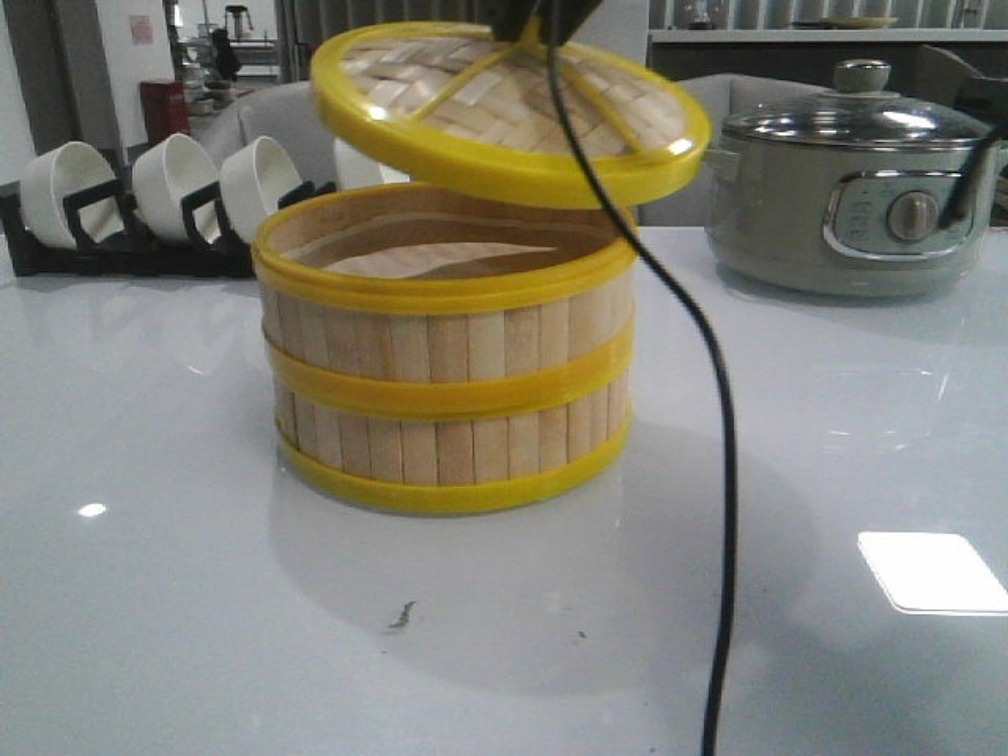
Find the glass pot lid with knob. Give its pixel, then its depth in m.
(860, 107), 0.701 m
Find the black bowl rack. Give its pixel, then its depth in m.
(104, 233), 0.849 m
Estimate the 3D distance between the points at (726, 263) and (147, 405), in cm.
51.1
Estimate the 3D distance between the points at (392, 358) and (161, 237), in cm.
52.2
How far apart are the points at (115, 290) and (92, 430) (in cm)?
31.0
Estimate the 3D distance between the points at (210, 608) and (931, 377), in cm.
49.8
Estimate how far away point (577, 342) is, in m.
0.39
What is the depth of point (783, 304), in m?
0.71
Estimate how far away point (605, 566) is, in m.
0.37
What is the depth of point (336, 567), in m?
0.37
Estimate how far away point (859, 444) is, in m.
0.47
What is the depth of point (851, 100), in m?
0.70
